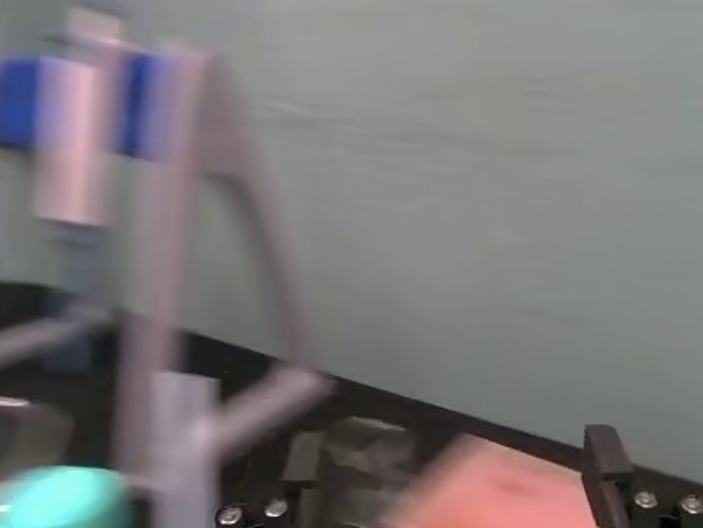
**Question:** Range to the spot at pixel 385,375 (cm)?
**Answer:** 89.2cm

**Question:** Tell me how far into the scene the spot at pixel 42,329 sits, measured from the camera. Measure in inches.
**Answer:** 26.1in

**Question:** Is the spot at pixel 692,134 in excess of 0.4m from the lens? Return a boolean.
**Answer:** true

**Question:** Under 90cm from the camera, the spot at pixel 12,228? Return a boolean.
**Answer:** false

